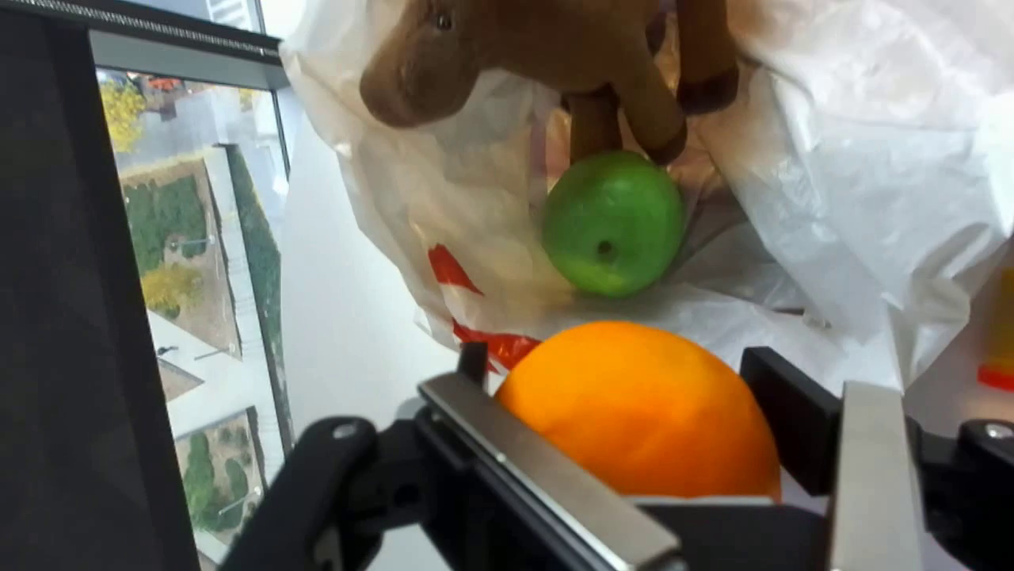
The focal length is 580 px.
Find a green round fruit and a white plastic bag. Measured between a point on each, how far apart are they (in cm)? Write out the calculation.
Green round fruit: pixel (615, 226), depth ≈ 29.6 cm
White plastic bag: pixel (855, 183), depth ≈ 24.9 cm
Offset across the image ≈ 9.6 cm
Depth offset = 29.6 - 24.9 = 4.7 cm
Straight-line distance = sqrt(offset across the image^2 + depth offset^2) = sqrt(9.6^2 + 4.7^2) = 10.7 cm
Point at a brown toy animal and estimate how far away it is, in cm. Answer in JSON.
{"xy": [538, 47], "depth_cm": 24.8}
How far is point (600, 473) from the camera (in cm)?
12.4
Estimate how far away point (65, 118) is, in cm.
87.0
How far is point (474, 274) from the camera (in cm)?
32.3
